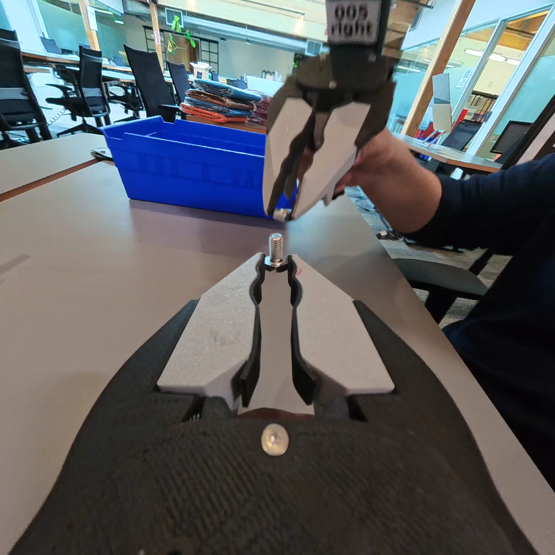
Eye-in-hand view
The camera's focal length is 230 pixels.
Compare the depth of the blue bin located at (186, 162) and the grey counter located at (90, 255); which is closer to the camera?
the grey counter

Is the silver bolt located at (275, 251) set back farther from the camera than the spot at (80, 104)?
no

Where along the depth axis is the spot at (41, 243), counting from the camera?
about 10.8 inches

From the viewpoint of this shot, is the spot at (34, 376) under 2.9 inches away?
no

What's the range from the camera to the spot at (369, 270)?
about 13.3 inches

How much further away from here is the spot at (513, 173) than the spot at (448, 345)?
about 2.9 inches

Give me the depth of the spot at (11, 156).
about 18.2 inches

